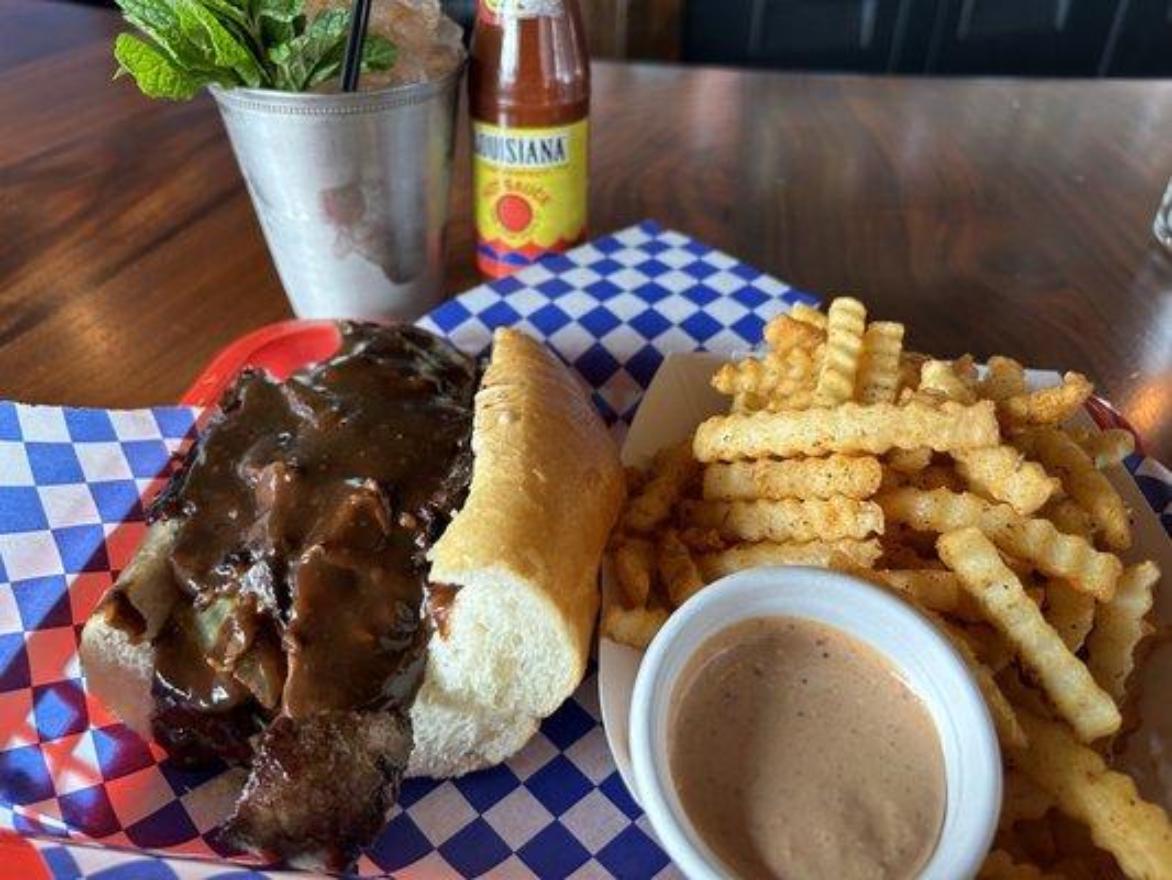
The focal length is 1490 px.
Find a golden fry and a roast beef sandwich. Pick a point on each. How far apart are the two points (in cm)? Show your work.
Golden fry: pixel (847, 430), depth ≈ 42.7 cm
Roast beef sandwich: pixel (363, 579), depth ≈ 42.4 cm
Gap across the image ≈ 14.5 cm
Depth gap = 42.7 - 42.4 = 0.3 cm
Straight-line distance = √(gap across the image² + depth gap²) = √(14.5² + 0.3²) = 14.5 cm
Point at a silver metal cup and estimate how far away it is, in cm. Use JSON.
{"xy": [350, 192], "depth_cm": 54.6}
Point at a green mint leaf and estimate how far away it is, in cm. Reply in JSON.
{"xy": [155, 69], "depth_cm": 49.7}
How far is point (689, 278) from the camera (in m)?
0.61
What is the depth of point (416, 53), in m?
0.55
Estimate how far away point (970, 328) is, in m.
0.61
